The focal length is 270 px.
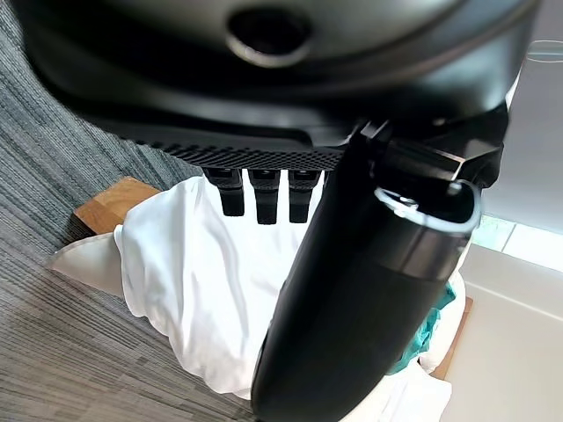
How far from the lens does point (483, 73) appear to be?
0.148ft

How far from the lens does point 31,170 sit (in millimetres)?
570

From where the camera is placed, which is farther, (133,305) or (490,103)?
(133,305)

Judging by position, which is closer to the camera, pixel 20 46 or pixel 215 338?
pixel 215 338

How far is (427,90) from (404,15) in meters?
0.014

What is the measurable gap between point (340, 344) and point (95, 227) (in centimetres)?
73.4

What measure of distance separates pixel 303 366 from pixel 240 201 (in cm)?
11.9

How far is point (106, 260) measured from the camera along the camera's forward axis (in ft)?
1.483

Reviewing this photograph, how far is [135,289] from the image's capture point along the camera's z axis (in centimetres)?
37.9

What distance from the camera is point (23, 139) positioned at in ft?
1.786

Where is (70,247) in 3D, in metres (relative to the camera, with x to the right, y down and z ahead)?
(-0.416, 0.049, 0.500)

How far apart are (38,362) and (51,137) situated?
23.44 inches

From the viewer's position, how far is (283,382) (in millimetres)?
68

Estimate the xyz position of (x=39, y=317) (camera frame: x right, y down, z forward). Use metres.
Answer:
(-0.646, 0.245, 0.675)

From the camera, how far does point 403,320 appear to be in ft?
0.187

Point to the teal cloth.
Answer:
(431,326)

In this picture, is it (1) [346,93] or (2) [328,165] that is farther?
(2) [328,165]

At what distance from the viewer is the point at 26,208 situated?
586mm
